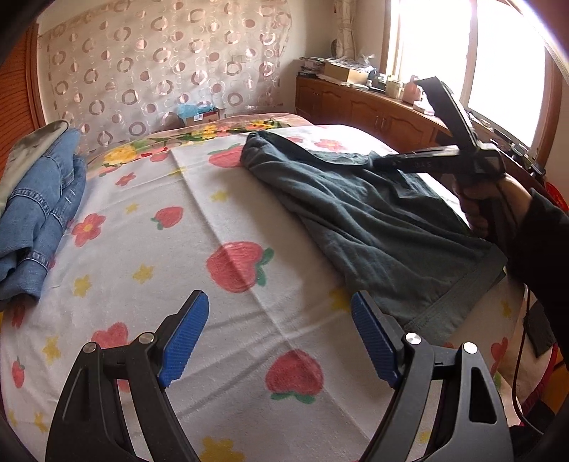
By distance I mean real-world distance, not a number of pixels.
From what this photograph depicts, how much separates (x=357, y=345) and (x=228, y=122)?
147.8 cm

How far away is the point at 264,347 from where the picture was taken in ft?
0.450

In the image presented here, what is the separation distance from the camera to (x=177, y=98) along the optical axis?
154.4 centimetres

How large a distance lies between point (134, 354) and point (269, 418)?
0.093 metres

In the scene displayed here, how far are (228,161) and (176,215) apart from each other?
5.04 inches

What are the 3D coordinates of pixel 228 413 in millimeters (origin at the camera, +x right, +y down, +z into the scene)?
(-31, 107, 104)

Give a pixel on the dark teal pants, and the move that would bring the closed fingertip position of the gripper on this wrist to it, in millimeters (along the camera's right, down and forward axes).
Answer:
(376,227), offset (97, -48, 73)

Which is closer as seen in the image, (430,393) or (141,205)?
(430,393)

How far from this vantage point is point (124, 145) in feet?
3.495

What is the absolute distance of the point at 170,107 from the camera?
1574 millimetres

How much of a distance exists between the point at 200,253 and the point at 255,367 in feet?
0.362

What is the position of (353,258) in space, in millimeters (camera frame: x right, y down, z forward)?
(61, 14, 172)

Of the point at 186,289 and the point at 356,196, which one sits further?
the point at 356,196

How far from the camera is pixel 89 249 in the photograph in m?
0.184

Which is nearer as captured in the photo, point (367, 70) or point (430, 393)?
point (430, 393)

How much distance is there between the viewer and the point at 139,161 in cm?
31.8

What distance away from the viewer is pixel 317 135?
0.396 m

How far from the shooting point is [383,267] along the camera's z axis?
166 millimetres
